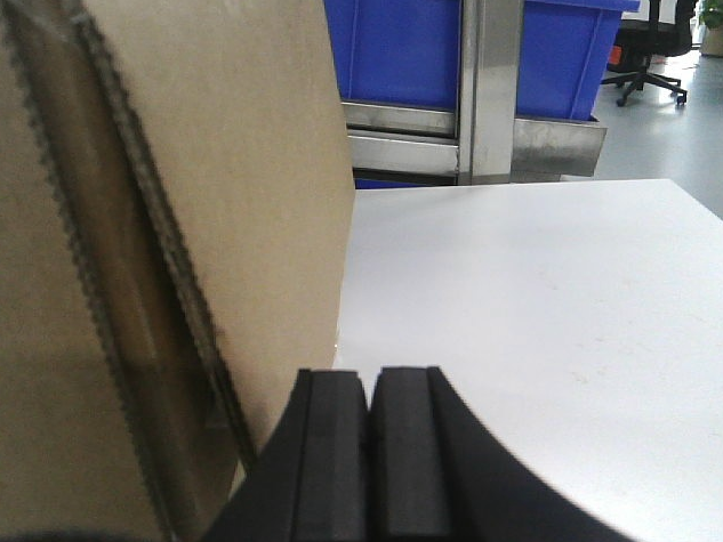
Between the box at (169, 226) and pixel (612, 256), what's the distance in centimeters? A rough figure will do.
about 50 cm
Measure how far pixel (205, 292) and the white table at (545, 307) are from each other. (Unit: centimeters) A rough figure will do.
about 39 cm
In this picture, how far from the camera is the silver shelf rail at (454, 135) in centimeters? A rough figure will do.
about 71 cm
Please report the distance between the lens and the white table at (545, 307). (Unit: centimeters) A rough figure will do.
about 45 cm
What is the depth value of the box at (169, 226) in centimeters? A rough figure will do.
about 10 cm
Along the viewing direction, how far away is pixel (302, 352) in centimeters? A rough figure will do.
about 19 cm
